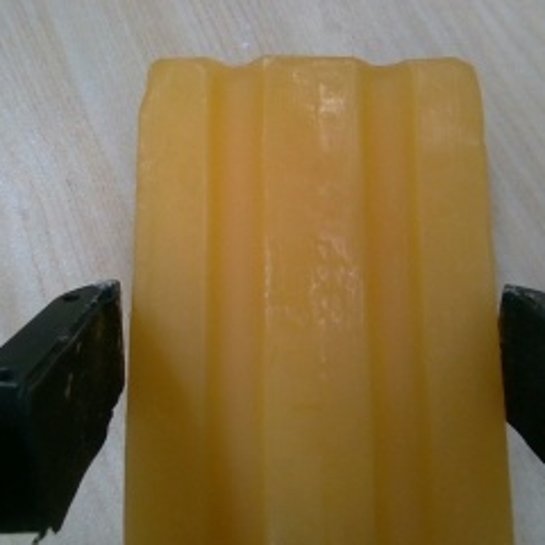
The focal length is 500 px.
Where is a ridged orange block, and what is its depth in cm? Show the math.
Pixel: (312, 307)
Edge pixels: (132, 300), (496, 300)
Size in pixels = 496 − 132 = 364 px
True size ≈ 6.2 cm
Depth = focal length × true size ÷ size in pixels = 500 × 6.2 ÷ 364 = 8.5 cm
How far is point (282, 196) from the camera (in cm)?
9.9
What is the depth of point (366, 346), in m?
0.08
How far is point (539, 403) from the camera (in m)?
0.08
